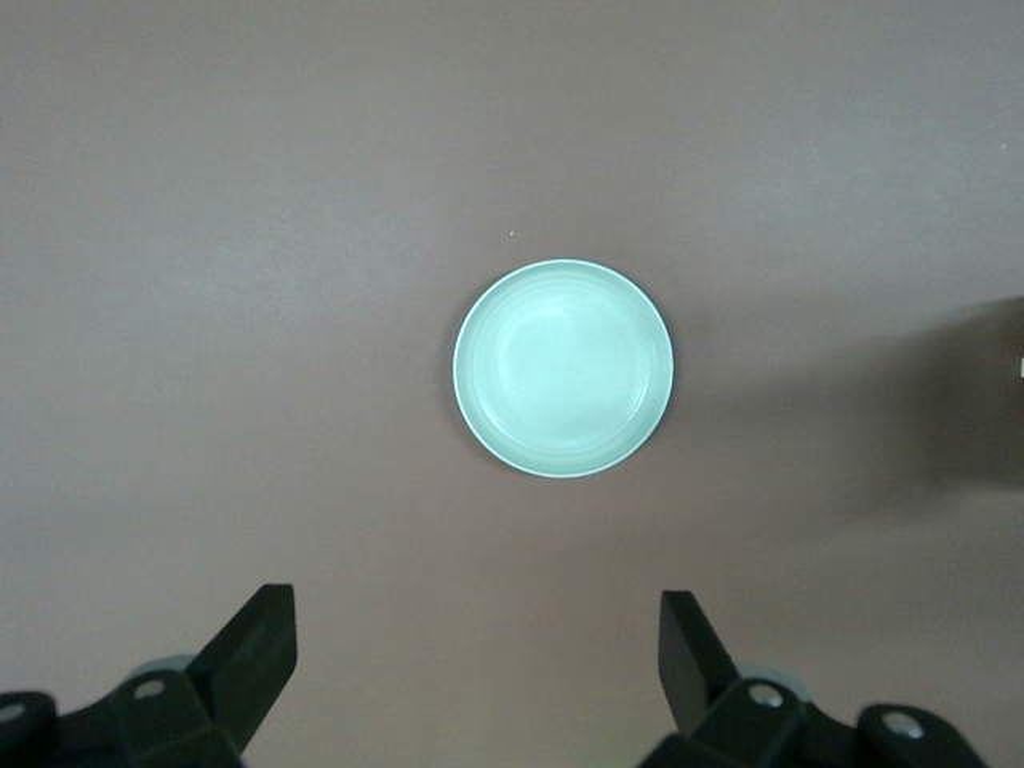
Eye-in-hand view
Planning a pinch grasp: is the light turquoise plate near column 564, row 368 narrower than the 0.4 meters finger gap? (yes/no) yes
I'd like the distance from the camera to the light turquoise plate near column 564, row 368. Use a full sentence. The estimated depth of the light turquoise plate near column 564, row 368 from the camera is 0.540 meters.
